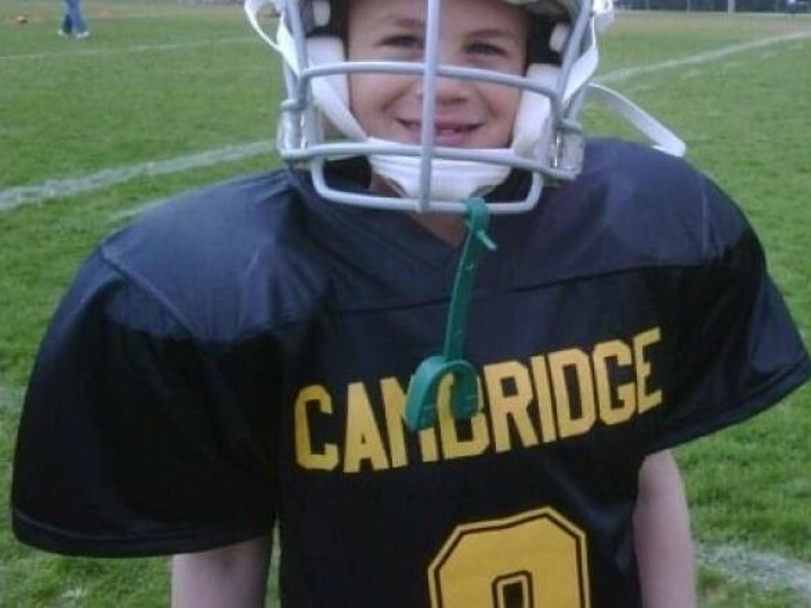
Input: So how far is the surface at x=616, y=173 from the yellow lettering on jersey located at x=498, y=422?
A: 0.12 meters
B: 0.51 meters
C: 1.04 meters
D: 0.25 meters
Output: D
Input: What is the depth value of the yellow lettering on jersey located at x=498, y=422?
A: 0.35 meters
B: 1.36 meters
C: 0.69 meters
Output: B
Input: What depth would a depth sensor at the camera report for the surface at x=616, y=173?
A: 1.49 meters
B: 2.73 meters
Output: A
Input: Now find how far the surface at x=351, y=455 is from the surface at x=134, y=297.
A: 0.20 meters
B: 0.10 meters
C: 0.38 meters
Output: A
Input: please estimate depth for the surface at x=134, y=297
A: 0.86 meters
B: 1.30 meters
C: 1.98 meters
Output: B
